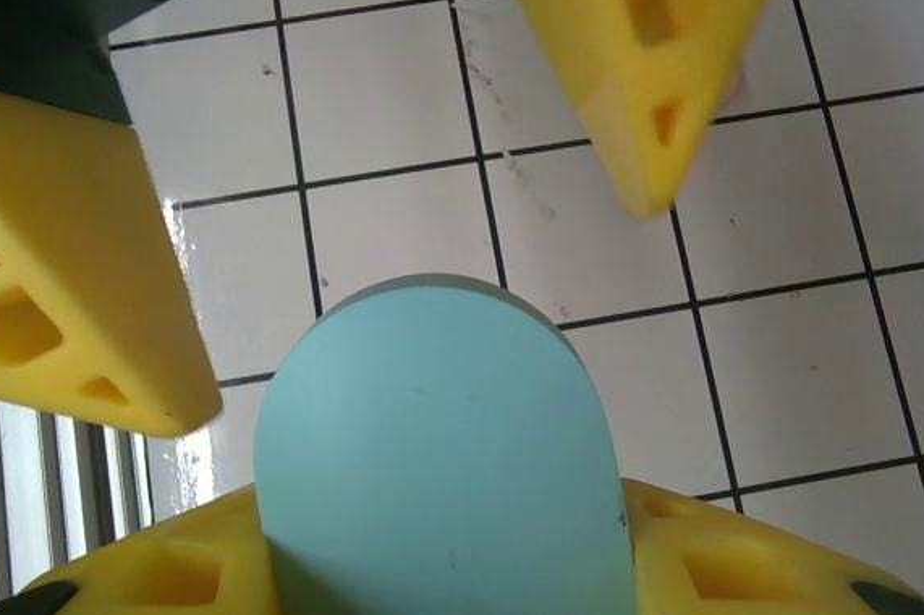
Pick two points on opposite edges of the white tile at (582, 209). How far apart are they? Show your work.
Physical size: about 9.4 cm
Edges: (572, 149), (602, 315)
Size in the image = sqrt((602 - 572)^2 + (315 - 149)^2) = 169 px
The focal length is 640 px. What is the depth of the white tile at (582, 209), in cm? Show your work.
Distance from the camera = focal length * physical size / size in the image = 640 * 9.4 / 169 = 35.6 cm
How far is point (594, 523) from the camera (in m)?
0.069
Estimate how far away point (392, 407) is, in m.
0.069
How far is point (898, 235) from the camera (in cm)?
35.2
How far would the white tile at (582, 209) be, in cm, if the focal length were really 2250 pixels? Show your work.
Distance from the camera = focal length * physical size / size in the image = 2250 * 9.4 / 169 = 125.1 cm
